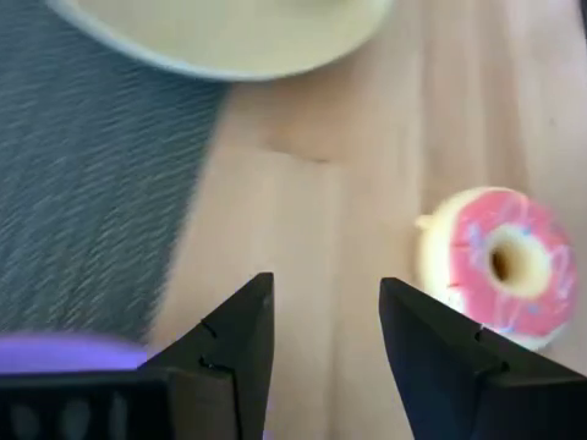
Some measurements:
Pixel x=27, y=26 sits 20.3 cm from the camera.
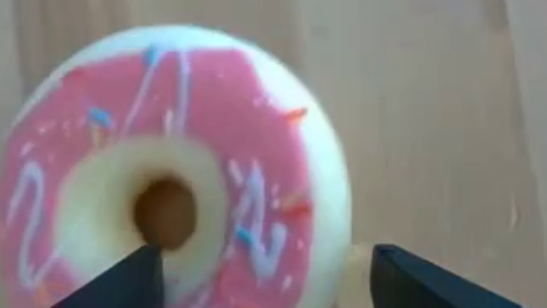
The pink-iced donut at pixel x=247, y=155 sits 10.2 cm from the camera.
